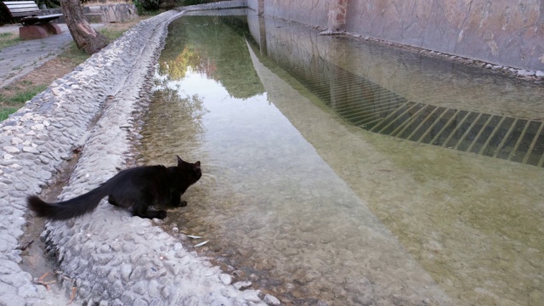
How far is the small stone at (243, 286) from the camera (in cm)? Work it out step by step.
Edge pixels: (233, 285), (252, 285)
True size ≈ 11.6 cm
Apparent size = 252 - 233 = 19 px
Focal length ≈ 360 px
Depth = focal length × true size / apparent size = 360 × 11.6 / 19 = 219.8 cm
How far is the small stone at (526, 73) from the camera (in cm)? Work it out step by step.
Edge pixels: (517, 71), (535, 74)
True size ≈ 32.6 cm
Apparent size = √((535 - 517)² + (74 - 71)²) = 18 px
Depth = focal length × true size / apparent size = 360 × 32.6 / 18 = 652.0 cm
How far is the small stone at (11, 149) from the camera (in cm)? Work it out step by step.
Edge pixels: (3, 149), (19, 149)
True size ≈ 17.4 cm
Apparent size = 19 - 3 = 16 px
Depth = focal length × true size / apparent size = 360 × 17.4 / 16 = 391.5 cm
